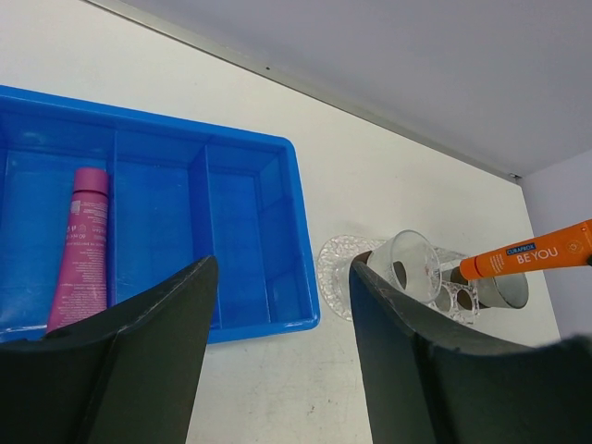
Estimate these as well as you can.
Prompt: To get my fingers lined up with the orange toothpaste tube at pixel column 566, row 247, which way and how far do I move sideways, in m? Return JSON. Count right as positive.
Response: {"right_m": 0.287}

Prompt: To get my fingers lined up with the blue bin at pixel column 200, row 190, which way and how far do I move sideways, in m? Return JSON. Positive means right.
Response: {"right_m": -0.093}

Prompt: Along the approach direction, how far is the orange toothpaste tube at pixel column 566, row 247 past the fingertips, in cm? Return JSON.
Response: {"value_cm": 14.3}

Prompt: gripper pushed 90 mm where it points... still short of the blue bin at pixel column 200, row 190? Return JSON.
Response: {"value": true}

